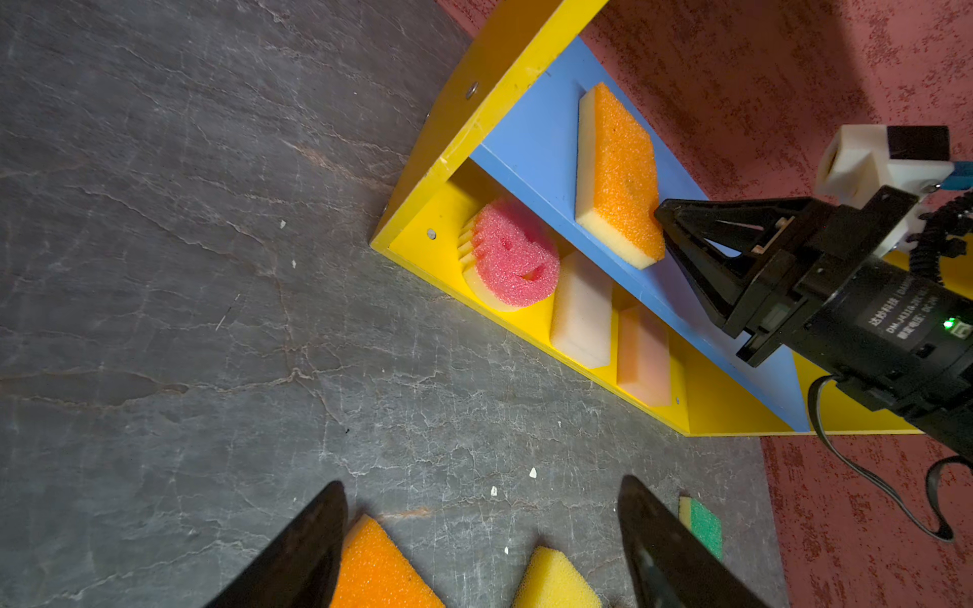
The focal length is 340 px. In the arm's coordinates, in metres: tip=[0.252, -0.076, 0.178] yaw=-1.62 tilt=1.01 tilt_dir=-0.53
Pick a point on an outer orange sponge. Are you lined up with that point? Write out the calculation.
Outer orange sponge: at (616, 201)
Going straight down, the gripper lands at: (321, 473)
Error right in the picture ~ 0.109 m
Error up in the picture ~ 0.146 m
Picture right, in the arm's axes = (cos(yaw), sin(yaw)) = (cos(-1.62), sin(-1.62)) = (-0.049, -0.999)
Picture up, in the arm's axes = (-sin(yaw), cos(yaw)) = (0.999, -0.049)
Move = error right * picture right + error up * picture up = 0.109 * (-0.049, -0.999) + 0.146 * (0.999, -0.049) = (0.141, -0.116) m
New position = tip + move = (0.252, -0.076) + (0.141, -0.116) = (0.393, -0.192) m
Length of the move = sqrt(0.141**2 + (-0.116)**2) = 0.183 m
Lined up (within 0.02 m)? 0.183 >= 0.02, so no
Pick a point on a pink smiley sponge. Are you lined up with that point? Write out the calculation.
Pink smiley sponge: at (508, 252)
Going straight down, the gripper lands at: (321, 473)
Error right in the picture ~ 0.120 m
Error up in the picture ~ 0.168 m
Picture right, in the arm's axes = (cos(yaw), sin(yaw)) = (cos(-1.62), sin(-1.62)) = (-0.049, -0.999)
Picture up, in the arm's axes = (-sin(yaw), cos(yaw)) = (0.999, -0.049)
Move = error right * picture right + error up * picture up = 0.120 * (-0.049, -0.999) + 0.168 * (0.999, -0.049) = (0.162, -0.128) m
New position = tip + move = (0.252, -0.076) + (0.162, -0.128) = (0.414, -0.204) m
Length of the move = sqrt(0.162**2 + (-0.128)**2) = 0.206 m
Lined up (within 0.02 m)? 0.206 >= 0.02, so no
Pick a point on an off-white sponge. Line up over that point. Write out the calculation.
Off-white sponge: at (583, 296)
Going straight down, the gripper lands at: (321, 473)
Error right in the picture ~ 0.237 m
Error up in the picture ~ 0.160 m
Picture right, in the arm's axes = (cos(yaw), sin(yaw)) = (cos(-1.62), sin(-1.62)) = (-0.049, -0.999)
Picture up, in the arm's axes = (-sin(yaw), cos(yaw)) = (0.999, -0.049)
Move = error right * picture right + error up * picture up = 0.237 * (-0.049, -0.999) + 0.160 * (0.999, -0.049) = (0.148, -0.245) m
New position = tip + move = (0.252, -0.076) + (0.148, -0.245) = (0.400, -0.321) m
Length of the move = sqrt(0.148**2 + (-0.245)**2) = 0.286 m
Lined up already (within 0.02 m)? 0.286 >= 0.02, so no
